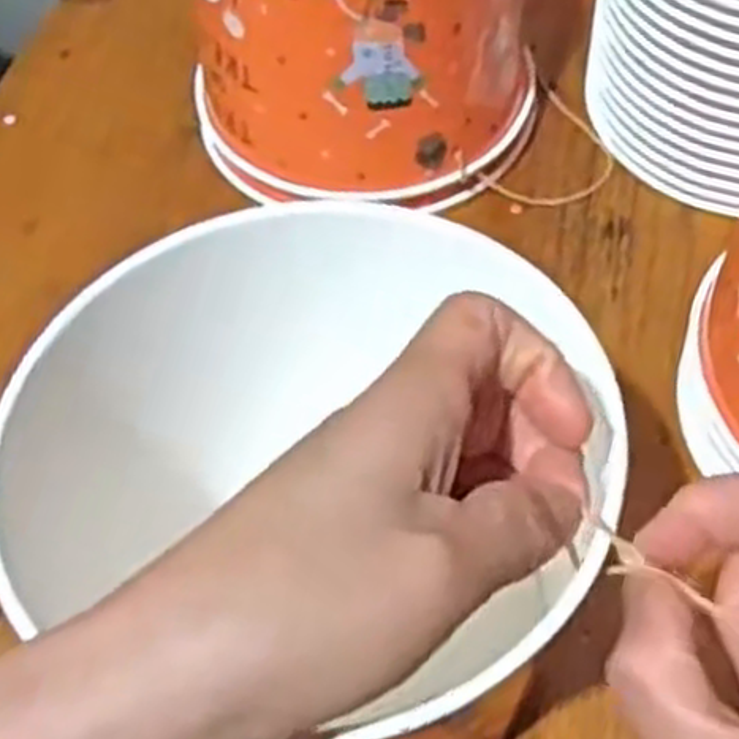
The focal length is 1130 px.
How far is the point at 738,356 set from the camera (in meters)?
0.391

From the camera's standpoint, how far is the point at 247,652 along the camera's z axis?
0.221 metres

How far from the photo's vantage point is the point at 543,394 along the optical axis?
0.276 metres

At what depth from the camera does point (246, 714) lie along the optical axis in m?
0.222

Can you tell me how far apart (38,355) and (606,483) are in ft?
0.523

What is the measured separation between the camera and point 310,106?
19.15 inches

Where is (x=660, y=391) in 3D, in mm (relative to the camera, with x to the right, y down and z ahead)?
(122, 9, 464)

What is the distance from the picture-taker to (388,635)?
0.740 ft

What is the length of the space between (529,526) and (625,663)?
0.142 ft

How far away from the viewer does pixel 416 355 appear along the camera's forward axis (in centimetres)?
26.1

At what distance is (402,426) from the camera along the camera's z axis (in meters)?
0.244

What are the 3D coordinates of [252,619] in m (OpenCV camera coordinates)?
(-0.021, 0.047, 0.223)

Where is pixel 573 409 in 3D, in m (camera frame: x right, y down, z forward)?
(0.050, 0.010, 0.275)

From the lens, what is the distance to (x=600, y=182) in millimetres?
535

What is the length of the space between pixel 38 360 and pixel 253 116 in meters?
0.213

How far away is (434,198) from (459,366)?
27.4 centimetres
